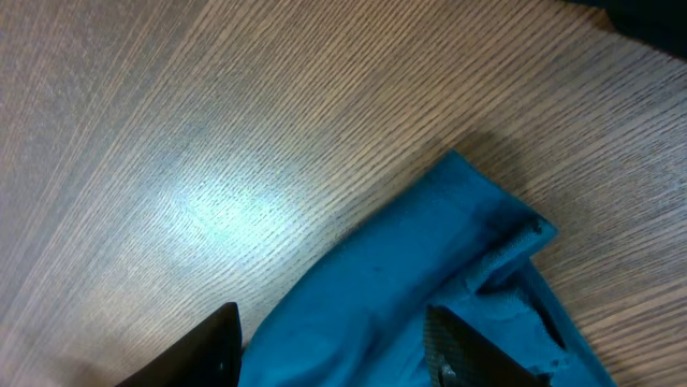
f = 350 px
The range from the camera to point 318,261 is 20 cm.
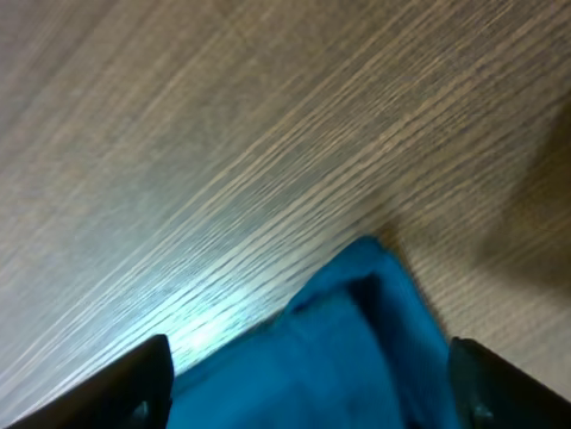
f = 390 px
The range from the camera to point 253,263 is 16 cm.
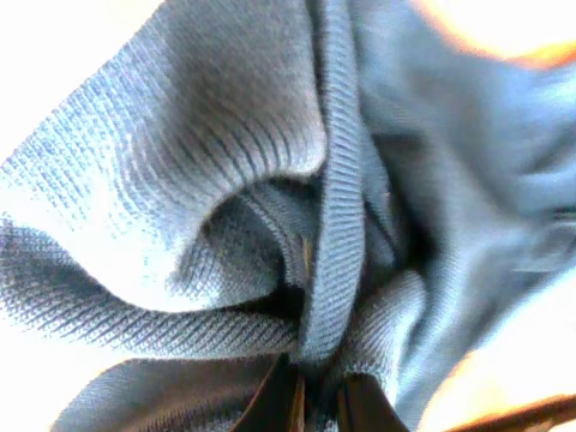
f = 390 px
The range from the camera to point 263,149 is 11 cm.
